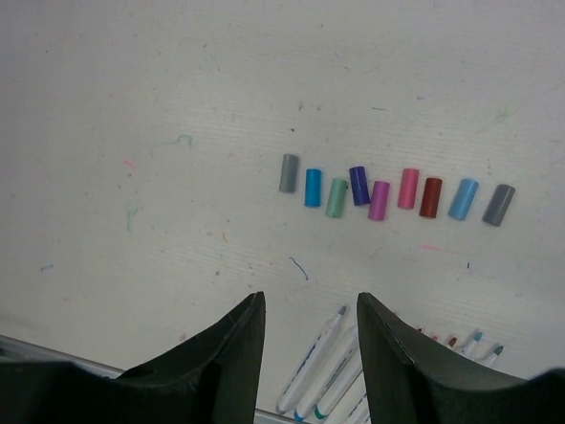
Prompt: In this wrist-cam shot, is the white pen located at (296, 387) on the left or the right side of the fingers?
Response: The white pen located at (296, 387) is positioned to the gripper's left.

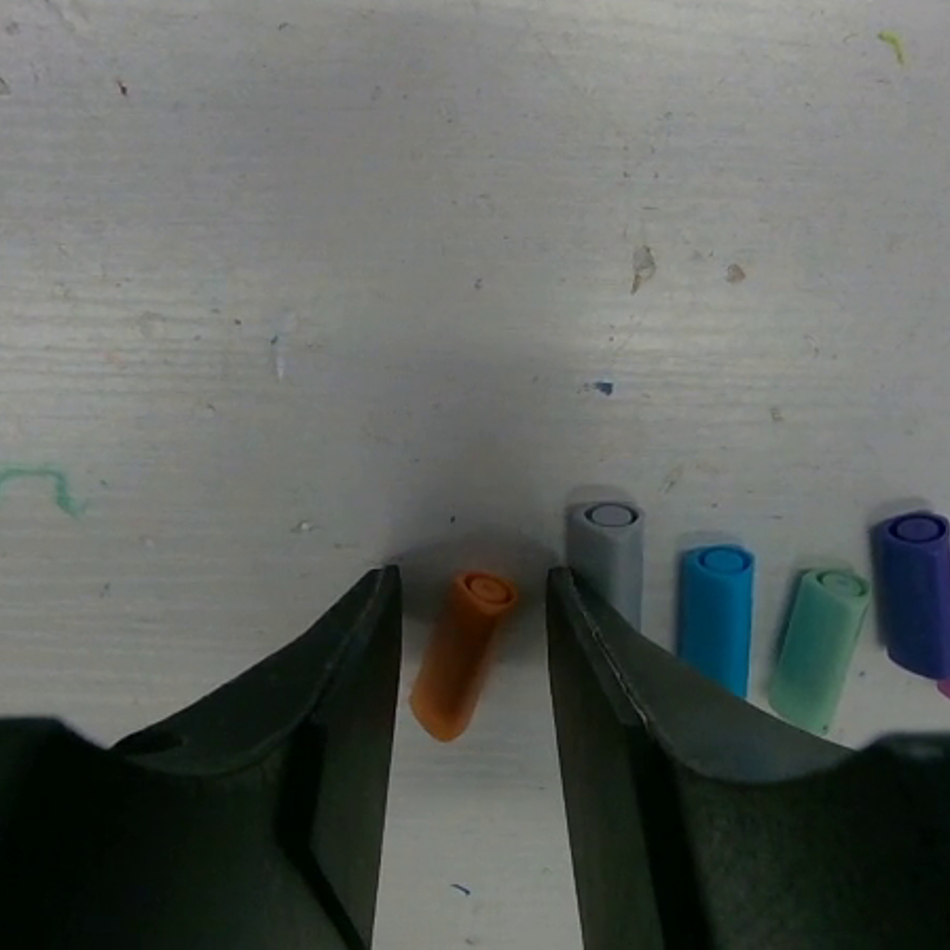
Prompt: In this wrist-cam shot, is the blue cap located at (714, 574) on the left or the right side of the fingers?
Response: The blue cap located at (714, 574) is positioned to the gripper's right.

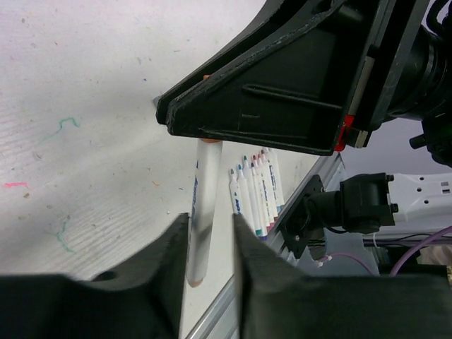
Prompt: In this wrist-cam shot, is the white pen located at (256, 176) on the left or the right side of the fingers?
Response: The white pen located at (256, 176) is positioned to the gripper's right.

